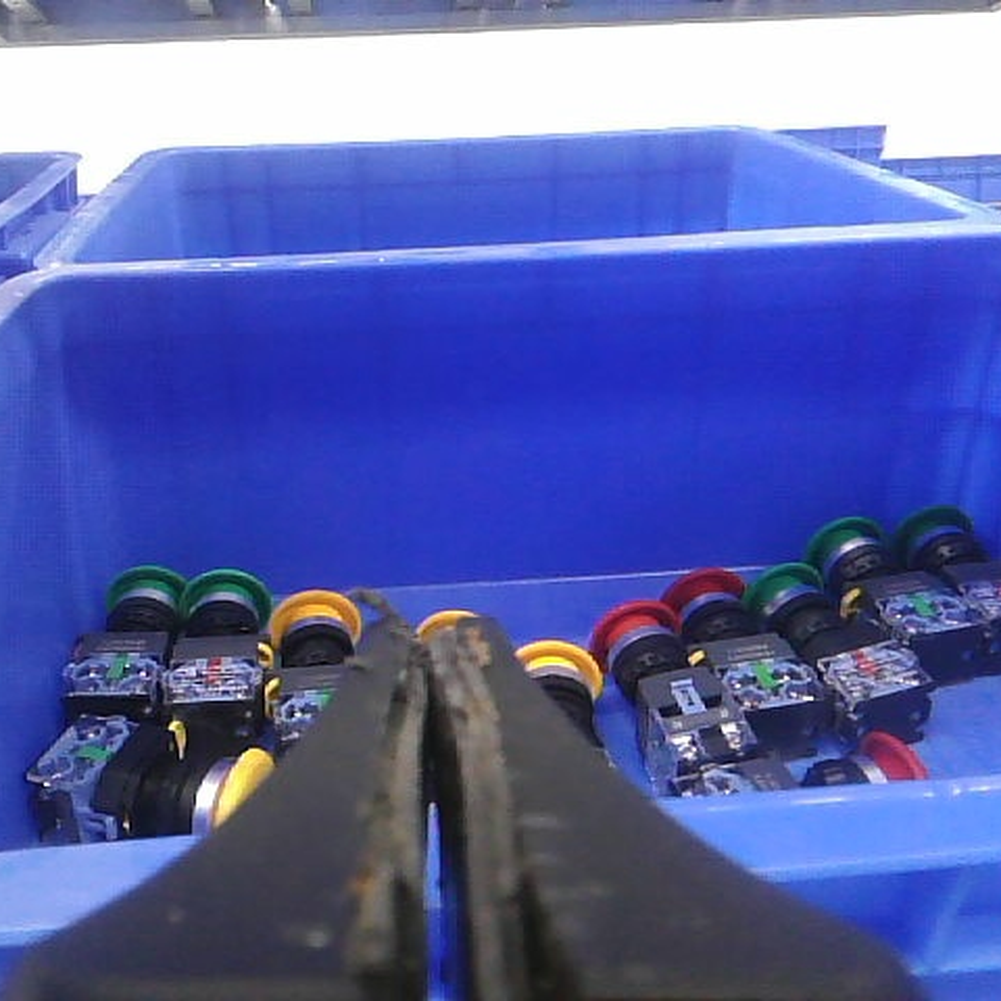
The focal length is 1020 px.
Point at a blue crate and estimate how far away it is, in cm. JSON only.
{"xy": [532, 188], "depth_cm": 68.6}
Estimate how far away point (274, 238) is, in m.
0.686
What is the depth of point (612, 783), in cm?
7.9
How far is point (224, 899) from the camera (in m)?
0.062
